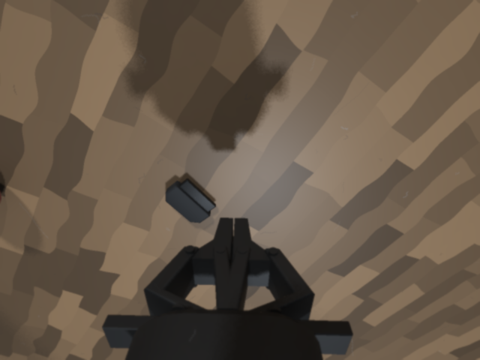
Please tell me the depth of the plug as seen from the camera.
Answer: approx. 214 mm
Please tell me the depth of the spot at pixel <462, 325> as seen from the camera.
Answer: approx. 319 mm
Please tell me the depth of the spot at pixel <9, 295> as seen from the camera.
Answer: approx. 286 mm
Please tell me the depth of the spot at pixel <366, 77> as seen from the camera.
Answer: approx. 176 mm
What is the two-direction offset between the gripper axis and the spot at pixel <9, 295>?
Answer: 244 mm to the left, then 143 mm down
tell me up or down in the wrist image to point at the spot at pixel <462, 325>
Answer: down
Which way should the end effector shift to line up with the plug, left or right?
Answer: left
